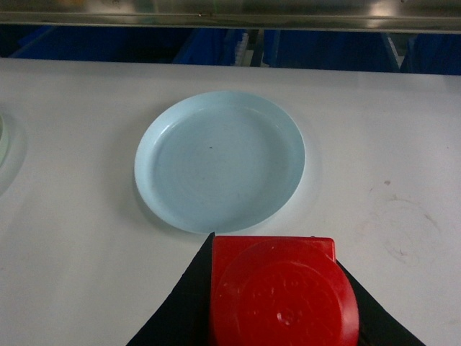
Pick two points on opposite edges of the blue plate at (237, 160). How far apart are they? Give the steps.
Actual span ≈ 18.0 cm
Edges: (134, 166), (305, 157)
Span in the image = √((305 − 134)² + (166 − 157)²) = 171 px
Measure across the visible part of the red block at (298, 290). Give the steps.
Actual span ≈ 3.3 cm
Edges: (210, 290), (353, 290)
Span in the image = 353 − 210 = 143 px
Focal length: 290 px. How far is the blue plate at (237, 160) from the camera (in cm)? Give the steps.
Distance from the camera = focal length × actual span / span in the image = 290 × 18.0 / 171 = 30.5 cm
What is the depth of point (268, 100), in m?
0.340
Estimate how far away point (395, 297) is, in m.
0.244
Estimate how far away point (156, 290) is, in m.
0.260
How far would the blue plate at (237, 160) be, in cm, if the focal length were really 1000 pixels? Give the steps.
Distance from the camera = focal length × actual span / span in the image = 1000 × 18.0 / 171 = 105.3 cm
